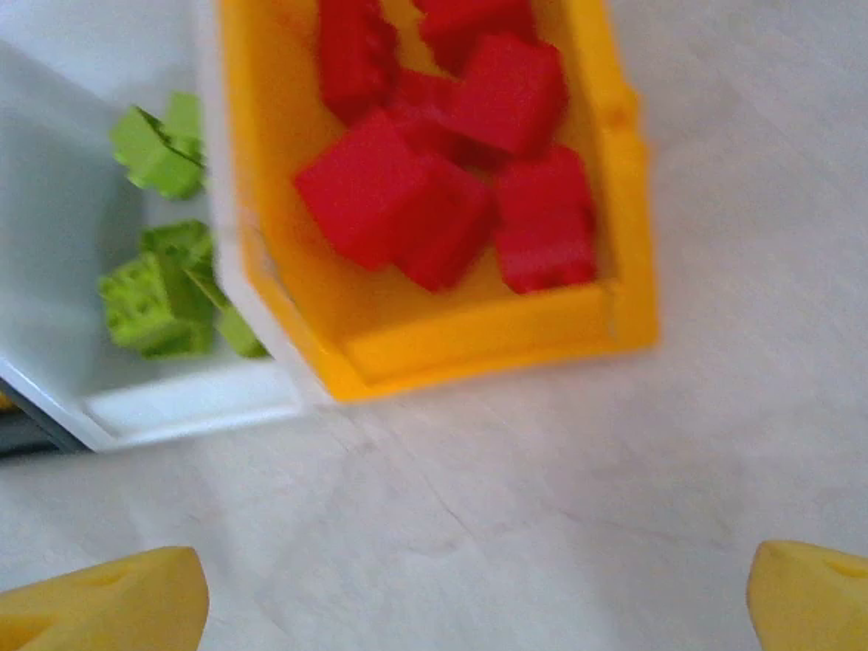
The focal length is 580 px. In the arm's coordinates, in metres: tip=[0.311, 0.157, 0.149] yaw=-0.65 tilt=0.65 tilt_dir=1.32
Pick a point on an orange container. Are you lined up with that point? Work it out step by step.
Orange container: at (365, 353)
Spot straight below the gripper: (573, 492)
Offset right in the image ≈ -0.065 m
Offset up in the image ≈ 0.051 m
Image right, in the arm's axes = (cos(yaw), sin(yaw)) = (cos(-0.65), sin(-0.65)) = (0.796, -0.605)
Image up, in the arm's axes = (-sin(yaw), cos(yaw)) = (0.605, 0.796)
Move = offset right · image right + offset up · image up = -0.065 · (0.796, -0.605) + 0.051 · (0.605, 0.796) = (-0.021, 0.080) m
Target = tip + move = (0.311, 0.157) + (-0.021, 0.080) = (0.290, 0.237) m
Length of the move = √((-0.021)² + 0.080²) = 0.083 m
Lined up (within 0.02 m)? 0.083 ≥ 0.02, so no
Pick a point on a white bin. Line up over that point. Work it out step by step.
White bin: at (80, 59)
Spot straight below the gripper: (573, 492)
Offset right in the image ≈ -0.200 m
Offset up in the image ≈ 0.186 m
Image right, in the arm's axes = (cos(yaw), sin(yaw)) = (cos(-0.65), sin(-0.65)) = (0.796, -0.605)
Image up, in the arm's axes = (-sin(yaw), cos(yaw)) = (0.605, 0.796)
Move = offset right · image right + offset up · image up = -0.200 · (0.796, -0.605) + 0.186 · (0.605, 0.796) = (-0.047, 0.269) m
Target = tip + move = (0.311, 0.157) + (-0.047, 0.269) = (0.264, 0.426) m
Length of the move = √((-0.047)² + 0.269²) = 0.273 m
Lined up before moving (within 0.02 m)? 0.273 ≥ 0.02, so no
